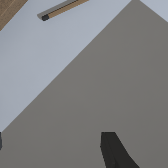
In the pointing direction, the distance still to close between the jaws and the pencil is 6.3 inches.
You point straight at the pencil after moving 0.3 inches to the right and 4.1 inches up.
